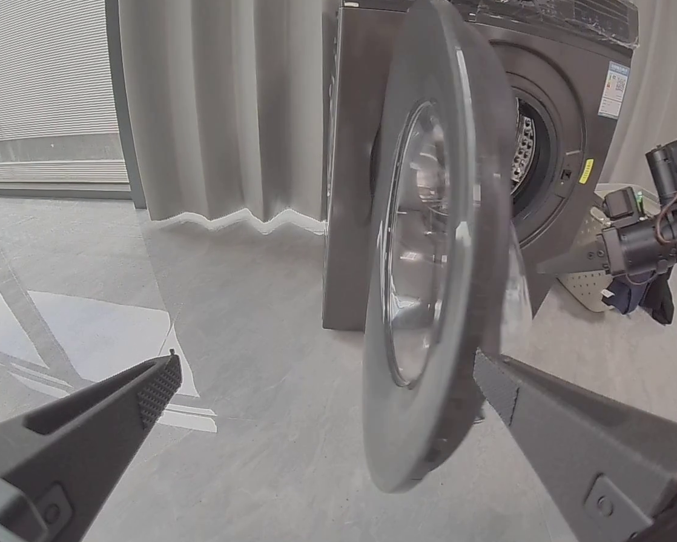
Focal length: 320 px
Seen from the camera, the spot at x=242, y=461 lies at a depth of 22 in.
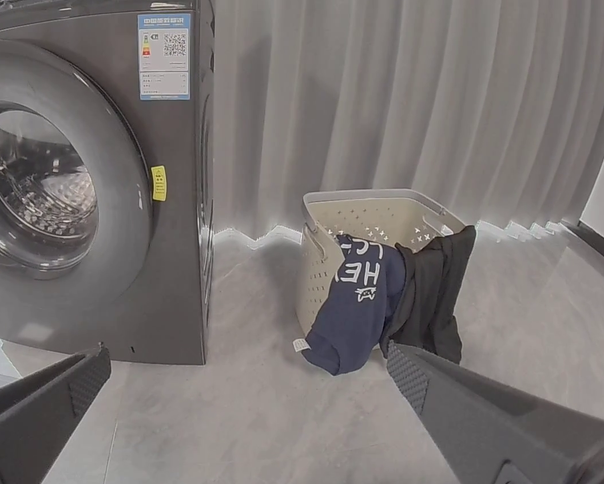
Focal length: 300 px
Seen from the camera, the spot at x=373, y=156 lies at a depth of 41 in.
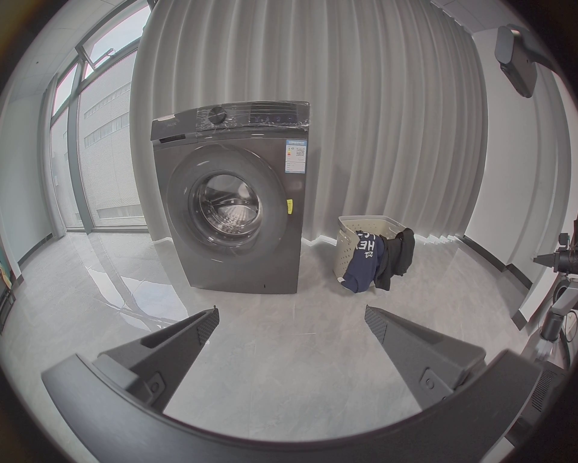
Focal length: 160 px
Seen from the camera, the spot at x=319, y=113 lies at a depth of 33 in.
